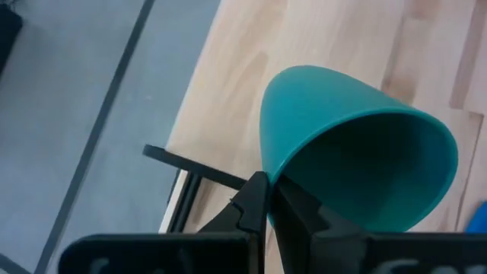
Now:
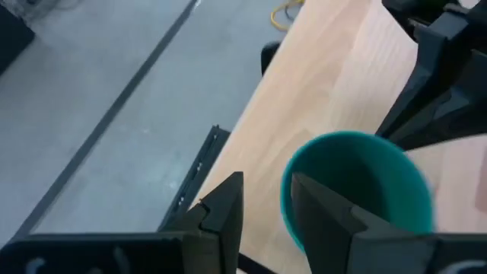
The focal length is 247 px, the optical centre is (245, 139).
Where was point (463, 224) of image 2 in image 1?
hidden
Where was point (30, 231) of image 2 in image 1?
[71, 203]
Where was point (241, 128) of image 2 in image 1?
[203, 63]
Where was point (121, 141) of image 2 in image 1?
[129, 111]
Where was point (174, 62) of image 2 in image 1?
[164, 23]
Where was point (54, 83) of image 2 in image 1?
[54, 66]
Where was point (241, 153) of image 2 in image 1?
[205, 86]
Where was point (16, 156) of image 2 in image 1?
[40, 141]
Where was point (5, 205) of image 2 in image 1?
[44, 184]
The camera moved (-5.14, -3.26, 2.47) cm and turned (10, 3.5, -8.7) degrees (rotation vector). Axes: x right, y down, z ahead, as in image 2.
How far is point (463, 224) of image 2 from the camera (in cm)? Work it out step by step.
Same point in image 1: hidden, so can't triangulate
Depth by eye ≈ 33.1 cm
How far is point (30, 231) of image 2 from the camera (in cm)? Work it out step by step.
Same point in image 1: (71, 203)
Lens distortion: small
Corrected for the turn = (71, 203) rotated by (-10, -3.5, 8.7) degrees = (25, 224)
Parallax in y = 224 − 231 = -7 px, too small to triangulate
Depth by eye ≈ 125.8 cm
